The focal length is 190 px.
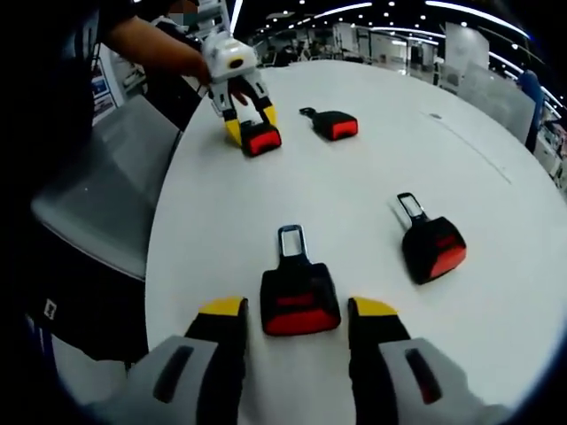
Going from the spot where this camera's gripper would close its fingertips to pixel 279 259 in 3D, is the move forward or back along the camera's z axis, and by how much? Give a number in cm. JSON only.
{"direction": "forward", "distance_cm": 2.5}

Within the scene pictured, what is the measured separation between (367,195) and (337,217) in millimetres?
44

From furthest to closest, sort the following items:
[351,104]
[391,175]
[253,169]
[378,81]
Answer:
[378,81] > [351,104] > [253,169] > [391,175]

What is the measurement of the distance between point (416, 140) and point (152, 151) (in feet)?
1.786

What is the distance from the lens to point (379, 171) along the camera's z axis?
19.9 cm

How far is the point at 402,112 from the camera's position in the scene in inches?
12.44

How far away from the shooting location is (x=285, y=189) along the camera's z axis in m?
0.202

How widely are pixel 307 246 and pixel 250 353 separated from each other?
0.322ft

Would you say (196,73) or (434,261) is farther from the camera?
(196,73)

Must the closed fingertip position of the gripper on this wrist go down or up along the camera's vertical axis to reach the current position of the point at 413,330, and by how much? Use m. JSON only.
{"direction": "down", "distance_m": 0.021}

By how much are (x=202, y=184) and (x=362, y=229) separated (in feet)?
0.683

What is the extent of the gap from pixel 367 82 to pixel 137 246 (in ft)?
2.594

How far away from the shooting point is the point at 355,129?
242mm

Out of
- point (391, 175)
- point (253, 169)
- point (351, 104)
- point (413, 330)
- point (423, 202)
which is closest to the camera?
point (413, 330)

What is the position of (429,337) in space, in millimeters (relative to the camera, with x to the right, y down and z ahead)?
(103, 90, 87)

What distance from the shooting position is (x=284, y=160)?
23.7 centimetres

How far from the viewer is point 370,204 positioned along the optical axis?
172mm

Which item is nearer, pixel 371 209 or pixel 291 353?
pixel 291 353

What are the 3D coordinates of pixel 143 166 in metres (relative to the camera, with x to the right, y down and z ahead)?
(-0.326, -0.113, 0.309)

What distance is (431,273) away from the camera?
0.102 m

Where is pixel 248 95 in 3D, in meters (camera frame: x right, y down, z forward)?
(-0.074, -0.217, 0.275)

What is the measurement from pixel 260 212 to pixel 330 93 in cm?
43.4

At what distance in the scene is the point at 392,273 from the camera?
127mm

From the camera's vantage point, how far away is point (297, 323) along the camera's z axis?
9.8 cm

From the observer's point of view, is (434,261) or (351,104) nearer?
(434,261)

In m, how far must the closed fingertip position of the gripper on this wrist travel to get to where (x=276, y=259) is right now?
0.040

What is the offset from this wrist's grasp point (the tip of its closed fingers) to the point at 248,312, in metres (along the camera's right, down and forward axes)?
(-0.036, 0.011, 0.000)
